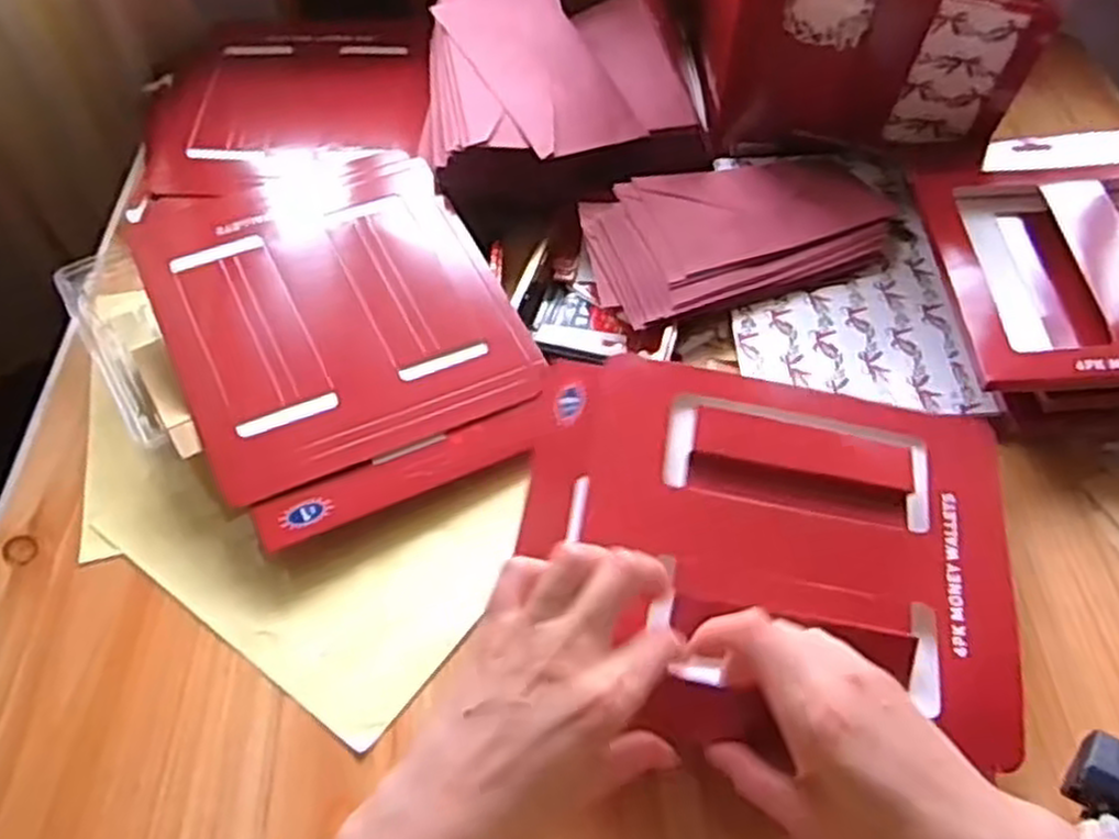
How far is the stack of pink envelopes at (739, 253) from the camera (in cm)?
60.6
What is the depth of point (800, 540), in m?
0.43
